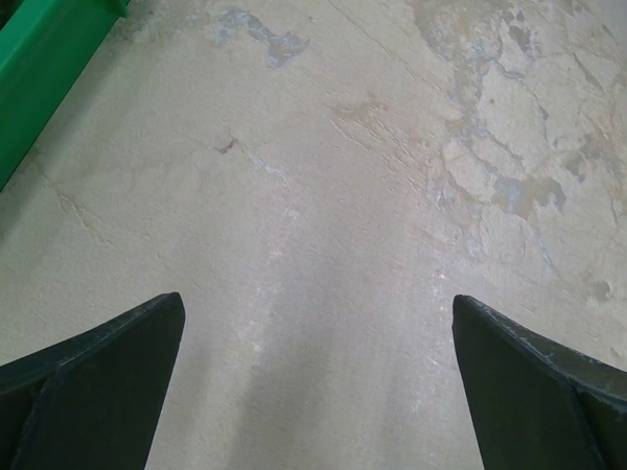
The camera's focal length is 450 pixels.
> Find which of the spot at pixel [338, 117] and the spot at pixel [548, 356] lies farther from the camera.
(A) the spot at pixel [338, 117]
(B) the spot at pixel [548, 356]
(A) the spot at pixel [338, 117]
> In this picture, how far from the camera is the spot at pixel [608, 325]?
(A) 0.25m
(B) 0.15m
(A) 0.25m
> How far into the scene is the spot at pixel [226, 97], counting from the camera?
(A) 0.69m
(B) 0.17m
(C) 0.43m
(D) 0.27m
(D) 0.27m
> Please report the distance between the lens and the spot at pixel [230, 146].
(A) 0.55m
(B) 0.12m
(C) 1.16m
(D) 0.26m
(D) 0.26m
> what is distance of the spot at pixel [382, 221] to the camera
(A) 0.25m
(B) 0.16m
(A) 0.25m
> What is the Euclidean distance between the spot at pixel [382, 221] and the spot at pixel [230, 146]?
(A) 0.10m
(B) 0.05m
(C) 0.03m
(A) 0.10m
> Estimate the distance from the camera to the spot at pixel [217, 331].
(A) 0.49m
(B) 0.22m
(B) 0.22m
> What is the distance between the spot at pixel [608, 325] and the spot at pixel [217, 331], measured point to point?
(A) 0.11m
(B) 0.22m
(B) 0.22m
